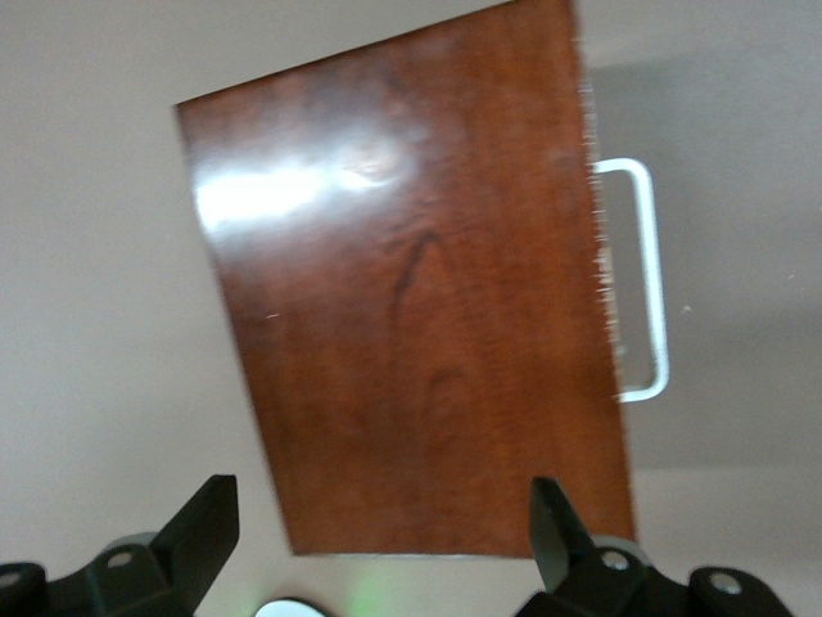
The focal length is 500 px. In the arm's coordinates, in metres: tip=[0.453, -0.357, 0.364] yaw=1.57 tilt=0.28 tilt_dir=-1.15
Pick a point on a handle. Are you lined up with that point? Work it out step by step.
Handle: pixel (640, 176)
Where the gripper would land: (463, 360)
Error right in the image ≈ 0.132 m
Error up in the image ≈ 0.121 m
Image right, in the arm's axes = (cos(yaw), sin(yaw)) = (cos(1.57), sin(1.57)) = (0.001, 1.000)
Image up, in the arm's axes = (-sin(yaw), cos(yaw)) = (-1.000, 0.001)
Move = error right × image right + error up × image up = 0.132 × (0.001, 1.000) + 0.121 × (-1.000, 0.001) = (-0.121, 0.132) m
New position = tip + move = (0.453, -0.357) + (-0.121, 0.132) = (0.332, -0.225) m
Distance to move = √((-0.121)² + 0.132²) = 0.179 m
Lined up (within 0.02 m)? 0.179 ≥ 0.02, so no
